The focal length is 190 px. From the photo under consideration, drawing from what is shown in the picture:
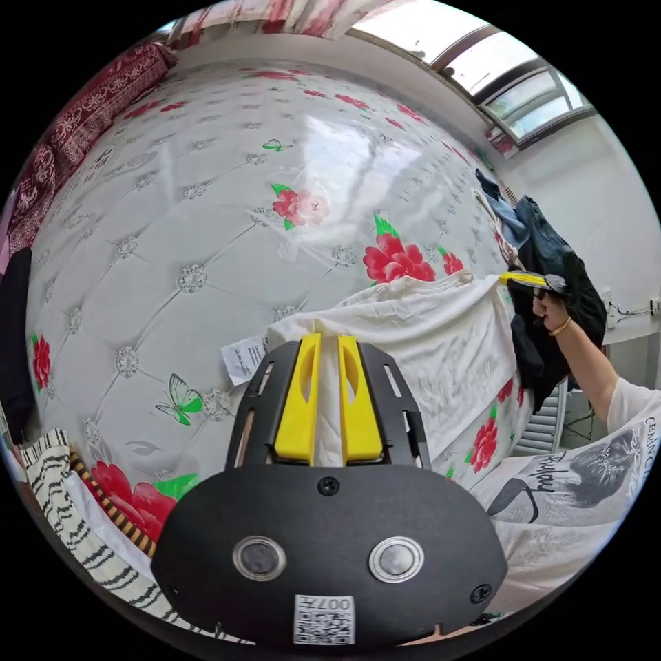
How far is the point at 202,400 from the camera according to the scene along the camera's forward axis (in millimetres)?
151

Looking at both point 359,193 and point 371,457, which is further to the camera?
point 359,193

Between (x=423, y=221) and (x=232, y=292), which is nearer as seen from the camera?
(x=232, y=292)

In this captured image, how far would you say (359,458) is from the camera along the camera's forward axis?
0.06m

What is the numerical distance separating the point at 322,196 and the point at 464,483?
56.1 centimetres

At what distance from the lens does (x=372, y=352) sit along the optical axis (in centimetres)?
10.6

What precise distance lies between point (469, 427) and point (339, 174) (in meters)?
0.50

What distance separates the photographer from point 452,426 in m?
0.26

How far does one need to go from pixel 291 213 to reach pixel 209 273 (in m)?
0.12

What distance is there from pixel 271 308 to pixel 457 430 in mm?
336

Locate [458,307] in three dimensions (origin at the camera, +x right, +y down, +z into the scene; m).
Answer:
(0.210, -0.048, 0.279)

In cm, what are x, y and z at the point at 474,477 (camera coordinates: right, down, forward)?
(29.4, 29.2, 26.8)

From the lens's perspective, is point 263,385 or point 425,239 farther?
point 425,239

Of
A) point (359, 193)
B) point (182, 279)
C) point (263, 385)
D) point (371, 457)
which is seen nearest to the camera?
point (371, 457)

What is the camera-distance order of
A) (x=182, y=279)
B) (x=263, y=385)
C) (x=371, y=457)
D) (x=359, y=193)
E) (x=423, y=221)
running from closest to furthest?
(x=371, y=457), (x=263, y=385), (x=182, y=279), (x=359, y=193), (x=423, y=221)

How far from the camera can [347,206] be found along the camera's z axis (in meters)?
0.25

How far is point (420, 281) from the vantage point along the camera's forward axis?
0.26m

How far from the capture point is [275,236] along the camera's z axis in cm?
20.2

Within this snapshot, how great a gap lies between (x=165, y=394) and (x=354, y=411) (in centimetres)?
18.0

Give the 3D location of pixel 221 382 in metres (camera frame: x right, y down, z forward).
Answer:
(-0.104, 0.043, 0.161)

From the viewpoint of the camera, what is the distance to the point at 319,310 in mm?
206

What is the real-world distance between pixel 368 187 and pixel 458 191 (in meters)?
0.42

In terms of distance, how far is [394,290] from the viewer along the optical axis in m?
0.24
